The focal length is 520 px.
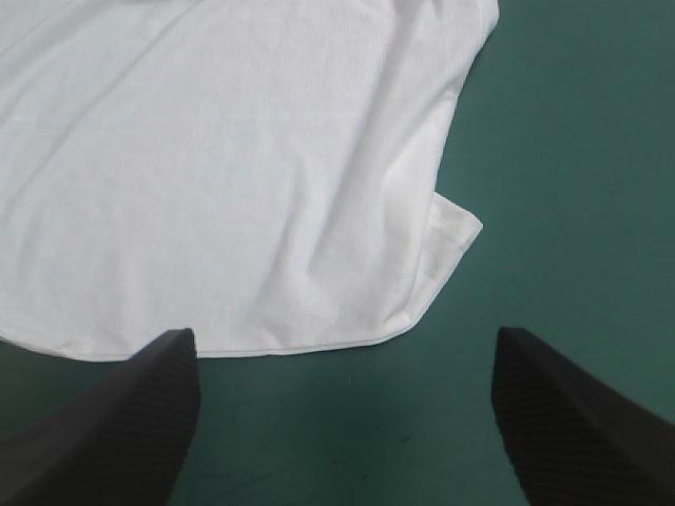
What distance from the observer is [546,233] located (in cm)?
34.7

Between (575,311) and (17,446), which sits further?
(575,311)

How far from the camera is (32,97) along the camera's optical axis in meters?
0.38

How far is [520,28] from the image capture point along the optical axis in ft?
1.28

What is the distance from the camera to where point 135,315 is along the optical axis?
0.34 metres

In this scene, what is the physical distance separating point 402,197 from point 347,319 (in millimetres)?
91

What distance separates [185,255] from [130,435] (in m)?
0.27

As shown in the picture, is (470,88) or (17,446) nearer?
(17,446)

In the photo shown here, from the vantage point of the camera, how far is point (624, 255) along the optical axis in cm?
34.1

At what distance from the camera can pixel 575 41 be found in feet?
1.27

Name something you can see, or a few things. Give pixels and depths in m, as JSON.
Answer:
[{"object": "hem", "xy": [286, 346], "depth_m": 0.329}]

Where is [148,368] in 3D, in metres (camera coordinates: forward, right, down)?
(0.098, -0.035, 0.026)

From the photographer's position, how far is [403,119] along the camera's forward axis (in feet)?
1.20

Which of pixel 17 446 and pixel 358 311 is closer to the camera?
pixel 17 446

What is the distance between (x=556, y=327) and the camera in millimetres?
329

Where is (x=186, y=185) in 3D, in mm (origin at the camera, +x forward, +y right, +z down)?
(358, -103, -30)

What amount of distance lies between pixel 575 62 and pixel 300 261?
0.25m

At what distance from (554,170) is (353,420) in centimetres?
21.3
